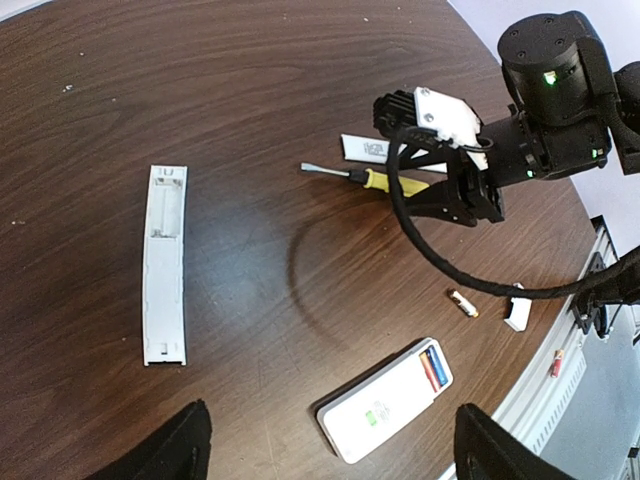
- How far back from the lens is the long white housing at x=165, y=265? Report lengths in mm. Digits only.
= 220
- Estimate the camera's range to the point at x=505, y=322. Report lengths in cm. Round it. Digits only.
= 37
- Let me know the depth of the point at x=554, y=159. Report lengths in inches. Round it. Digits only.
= 8
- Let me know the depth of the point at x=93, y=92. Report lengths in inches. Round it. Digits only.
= 10
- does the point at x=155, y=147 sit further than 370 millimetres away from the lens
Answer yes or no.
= No.
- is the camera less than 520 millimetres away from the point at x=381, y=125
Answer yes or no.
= Yes.
